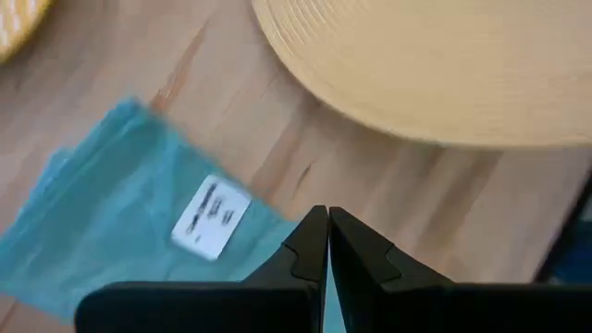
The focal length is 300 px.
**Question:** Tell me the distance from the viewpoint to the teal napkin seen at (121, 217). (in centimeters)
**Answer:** The distance from the camera to the teal napkin seen at (121, 217) is 19.5 cm.

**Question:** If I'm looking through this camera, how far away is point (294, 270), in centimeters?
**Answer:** The range from the camera to point (294, 270) is 6.1 cm.

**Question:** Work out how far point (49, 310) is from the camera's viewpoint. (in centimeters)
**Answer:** In this image, the depth of point (49, 310) is roughly 19.0 cm.

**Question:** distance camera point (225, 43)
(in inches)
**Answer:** Measured from the camera, point (225, 43) is 8.5 in away.

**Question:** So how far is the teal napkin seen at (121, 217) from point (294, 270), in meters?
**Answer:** From the teal napkin seen at (121, 217) to point (294, 270) it is 0.177 m.

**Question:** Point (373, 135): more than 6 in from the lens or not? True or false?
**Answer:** true

